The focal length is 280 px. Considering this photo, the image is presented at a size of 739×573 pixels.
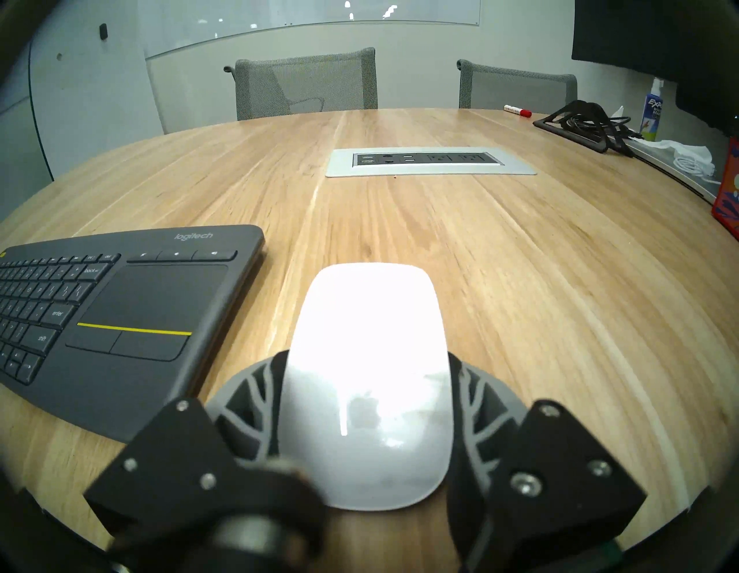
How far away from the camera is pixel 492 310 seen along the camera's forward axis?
0.142 metres

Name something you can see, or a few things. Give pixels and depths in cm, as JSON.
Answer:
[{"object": "dark grey Logitech keyboard", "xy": [121, 304], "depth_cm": 13.0}, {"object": "glossy white mouse", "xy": [365, 304], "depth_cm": 12.5}]

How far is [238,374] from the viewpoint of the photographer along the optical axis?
0.300 feet

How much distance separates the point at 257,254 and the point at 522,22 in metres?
2.914

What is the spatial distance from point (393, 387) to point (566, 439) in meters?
0.054

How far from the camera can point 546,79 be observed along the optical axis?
0.810 metres

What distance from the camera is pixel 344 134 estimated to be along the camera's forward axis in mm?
496

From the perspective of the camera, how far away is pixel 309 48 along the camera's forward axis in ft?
6.549

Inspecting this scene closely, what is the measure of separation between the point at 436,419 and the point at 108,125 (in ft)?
8.496

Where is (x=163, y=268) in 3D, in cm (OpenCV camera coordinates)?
(-11.7, -0.6, 15.0)

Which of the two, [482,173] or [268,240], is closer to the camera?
[268,240]

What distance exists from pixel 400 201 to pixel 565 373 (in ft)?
0.620

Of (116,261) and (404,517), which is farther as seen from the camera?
(116,261)

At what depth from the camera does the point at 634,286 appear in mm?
150

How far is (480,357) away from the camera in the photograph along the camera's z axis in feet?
0.394

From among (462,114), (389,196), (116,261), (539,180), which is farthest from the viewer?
(462,114)

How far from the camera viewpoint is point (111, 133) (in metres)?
1.595

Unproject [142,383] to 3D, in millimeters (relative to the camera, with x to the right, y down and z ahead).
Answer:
(-90, 42, 99)
